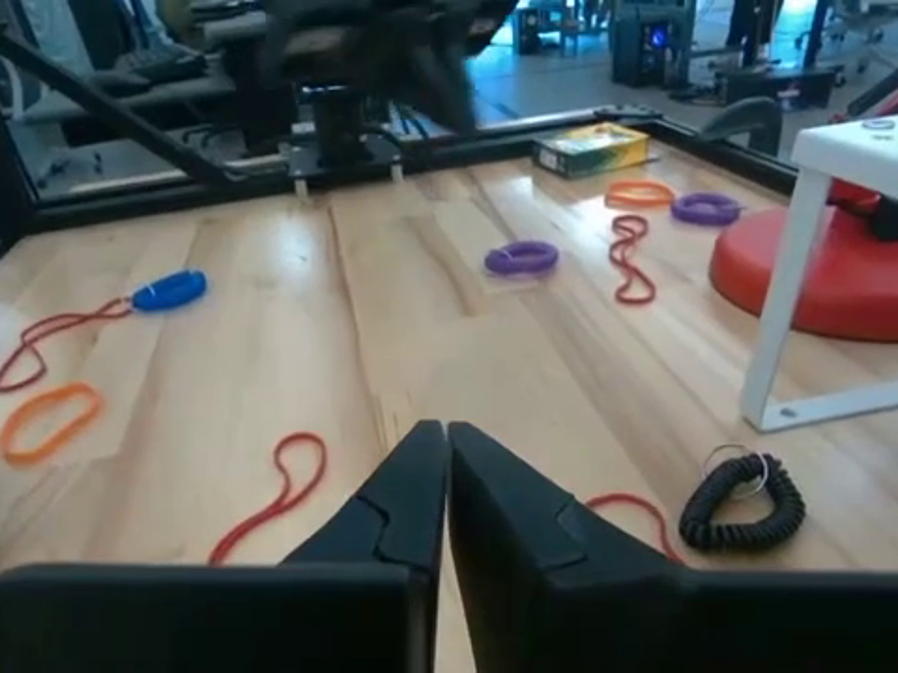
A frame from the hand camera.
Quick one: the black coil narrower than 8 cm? Yep
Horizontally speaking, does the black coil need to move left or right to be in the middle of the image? Left
